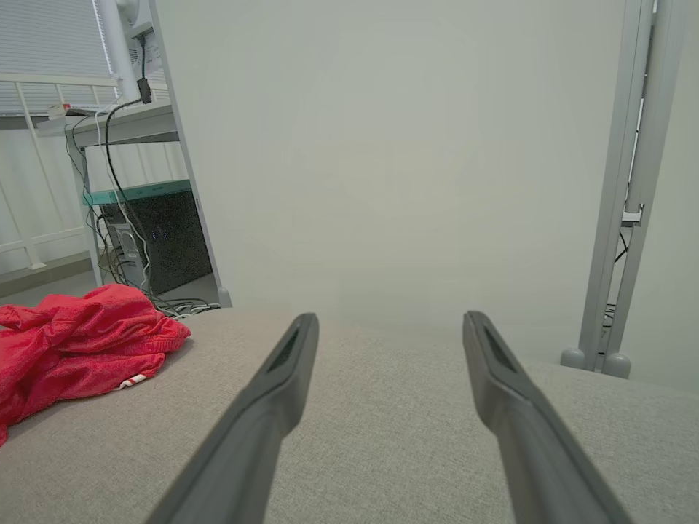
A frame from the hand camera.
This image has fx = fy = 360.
**How far is the surface at (569, 228) from where the picture was taken?**
0.563m.

**How far is the surface at (0, 174) from where the picture was taken?**
2.154m.

**How far is the surface at (314, 407) from where the picture was taken?**
0.336m.

**How far is the surface at (456, 328) from where the picture was taken?**
0.732m.

